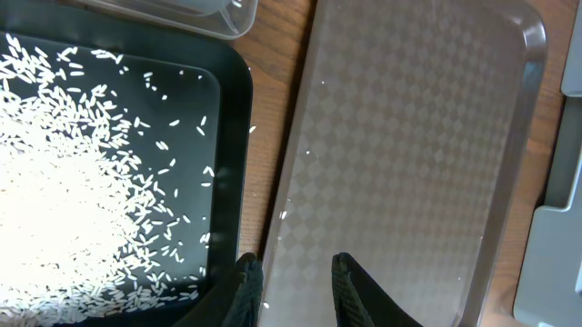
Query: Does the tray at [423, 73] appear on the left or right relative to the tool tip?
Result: Right
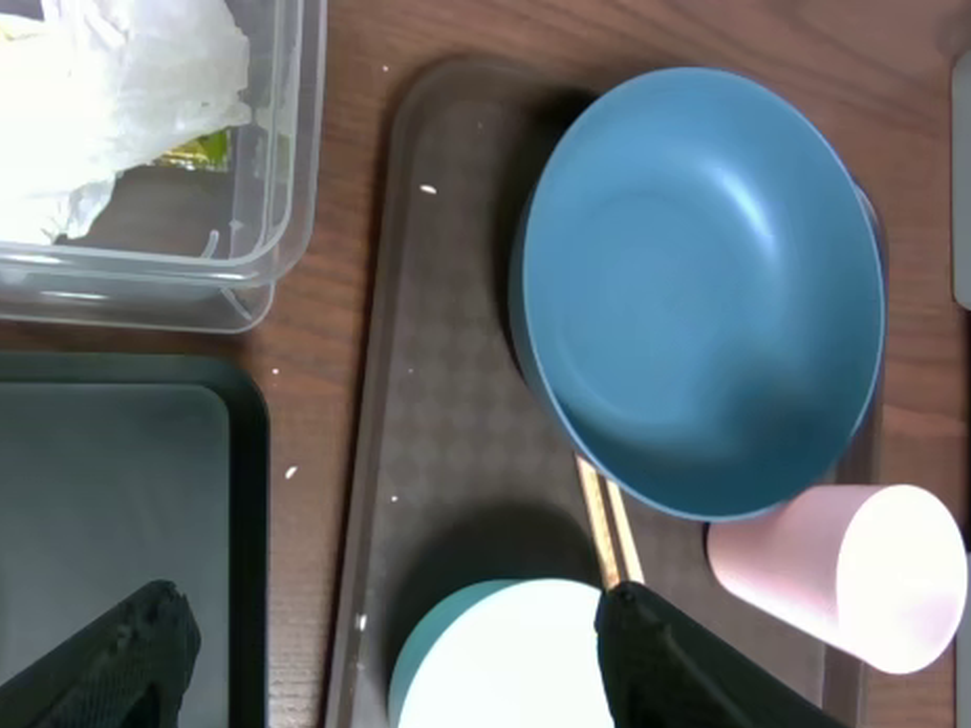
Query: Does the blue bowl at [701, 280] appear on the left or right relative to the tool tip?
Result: Right
